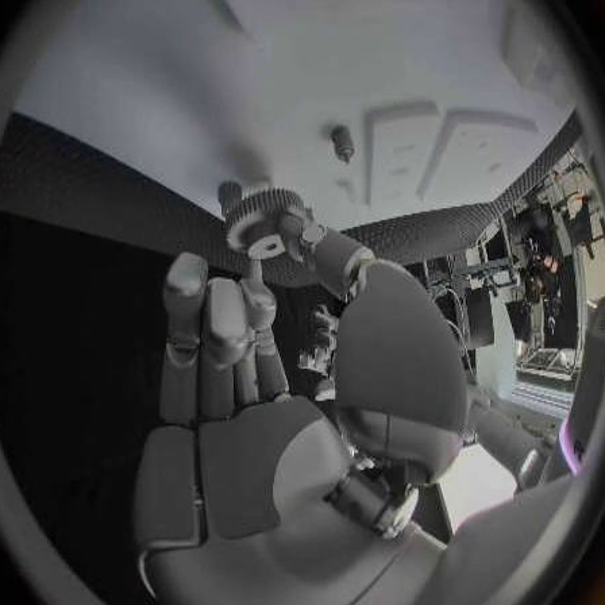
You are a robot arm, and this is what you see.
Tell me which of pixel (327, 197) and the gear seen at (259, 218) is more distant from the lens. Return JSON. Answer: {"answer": "pixel (327, 197)"}
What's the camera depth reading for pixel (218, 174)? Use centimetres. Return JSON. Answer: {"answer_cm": 12.3}
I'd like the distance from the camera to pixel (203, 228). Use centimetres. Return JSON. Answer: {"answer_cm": 20.4}
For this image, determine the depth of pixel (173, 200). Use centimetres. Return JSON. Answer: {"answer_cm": 13.9}
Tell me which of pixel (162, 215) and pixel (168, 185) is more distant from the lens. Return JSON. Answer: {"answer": "pixel (162, 215)"}
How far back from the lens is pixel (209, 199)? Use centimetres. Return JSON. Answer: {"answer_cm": 14.8}
